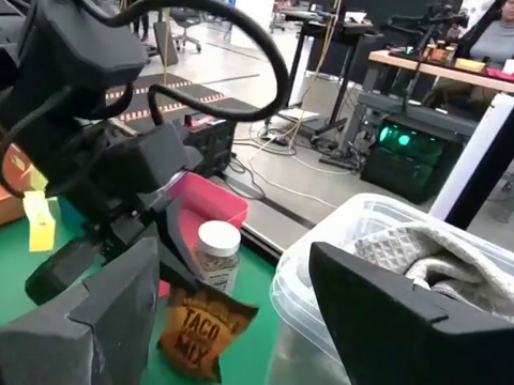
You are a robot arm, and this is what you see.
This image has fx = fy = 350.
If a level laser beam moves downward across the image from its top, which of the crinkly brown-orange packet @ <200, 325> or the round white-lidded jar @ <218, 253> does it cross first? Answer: the round white-lidded jar
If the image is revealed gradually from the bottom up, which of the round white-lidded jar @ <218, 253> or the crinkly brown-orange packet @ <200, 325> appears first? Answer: the crinkly brown-orange packet
